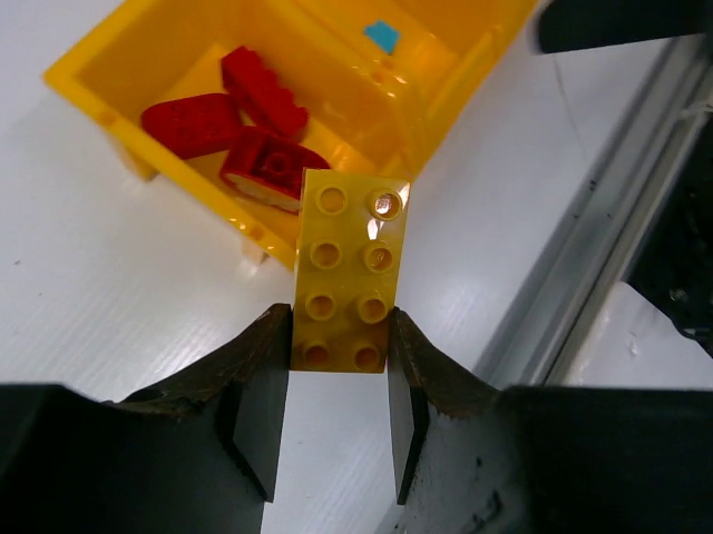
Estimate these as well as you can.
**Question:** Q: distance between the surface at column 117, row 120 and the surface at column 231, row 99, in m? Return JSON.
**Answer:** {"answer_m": 0.092}

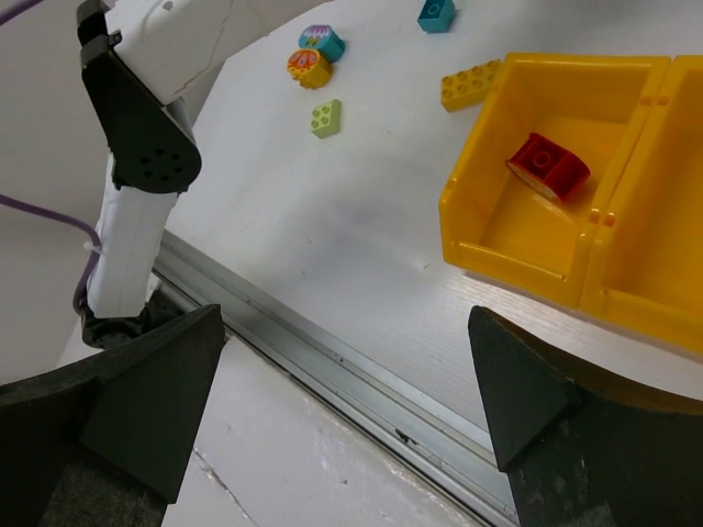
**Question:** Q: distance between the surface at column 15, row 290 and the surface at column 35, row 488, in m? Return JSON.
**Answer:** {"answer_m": 0.821}

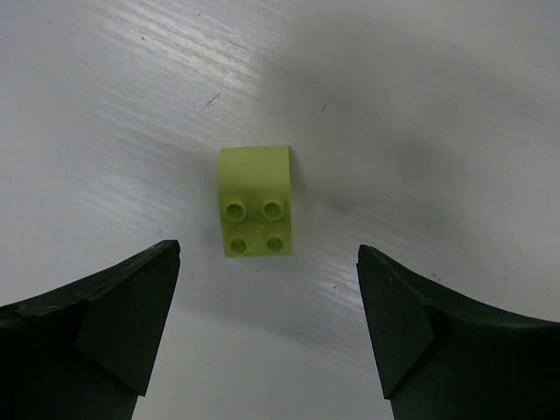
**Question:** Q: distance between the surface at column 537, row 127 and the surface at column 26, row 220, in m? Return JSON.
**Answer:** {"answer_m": 0.253}

